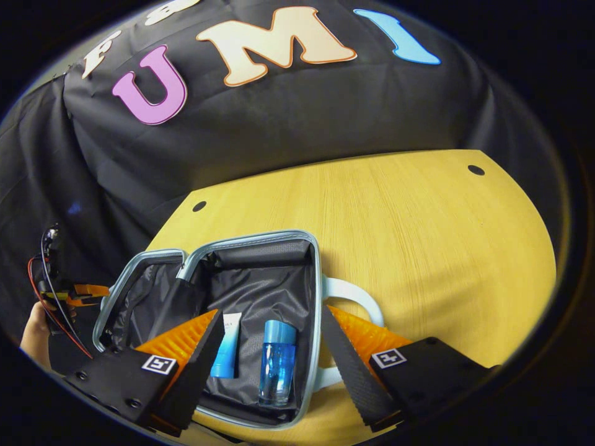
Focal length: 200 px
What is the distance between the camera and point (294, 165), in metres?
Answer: Approximately 0.618 m.
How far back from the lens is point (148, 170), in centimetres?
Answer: Approximately 59.8 cm.
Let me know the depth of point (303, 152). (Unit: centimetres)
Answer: Approximately 58.3 cm.
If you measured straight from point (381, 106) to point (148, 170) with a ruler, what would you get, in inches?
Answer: Approximately 34.0 in.
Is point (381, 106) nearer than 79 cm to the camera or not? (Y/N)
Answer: Y.
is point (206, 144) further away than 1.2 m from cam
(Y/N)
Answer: N.
